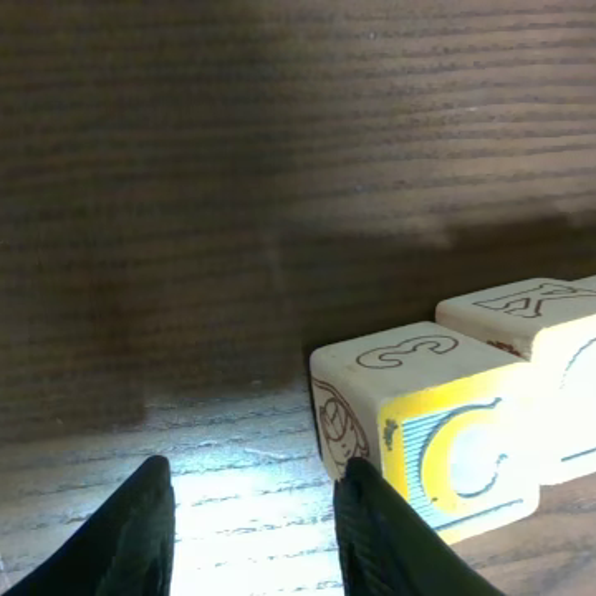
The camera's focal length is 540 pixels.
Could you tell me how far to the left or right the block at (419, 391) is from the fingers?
2.8 cm to the right.
